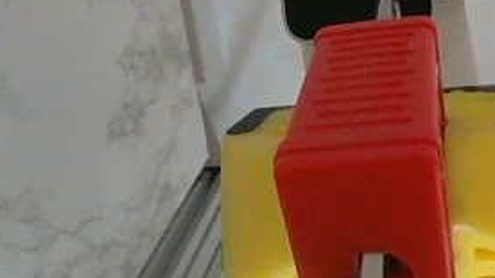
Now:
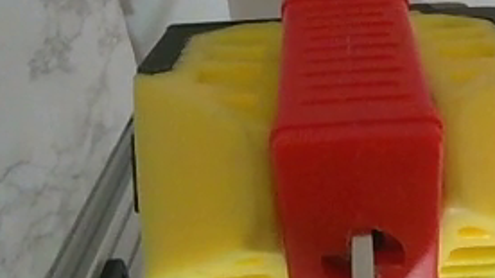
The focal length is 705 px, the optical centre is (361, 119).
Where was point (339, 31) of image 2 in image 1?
moved
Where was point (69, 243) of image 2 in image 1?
out of view
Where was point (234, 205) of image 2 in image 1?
moved
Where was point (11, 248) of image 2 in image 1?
out of view
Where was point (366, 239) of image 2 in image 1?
moved
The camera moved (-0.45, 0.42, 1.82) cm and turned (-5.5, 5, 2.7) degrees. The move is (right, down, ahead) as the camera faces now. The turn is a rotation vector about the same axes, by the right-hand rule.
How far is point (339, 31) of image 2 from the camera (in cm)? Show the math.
Match in image 1: it moved, so can't triangulate
Depth ≈ 10.8 cm
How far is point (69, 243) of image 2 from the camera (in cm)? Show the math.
Match in image 1: out of view, so can't triangulate
Depth ≈ 44.2 cm
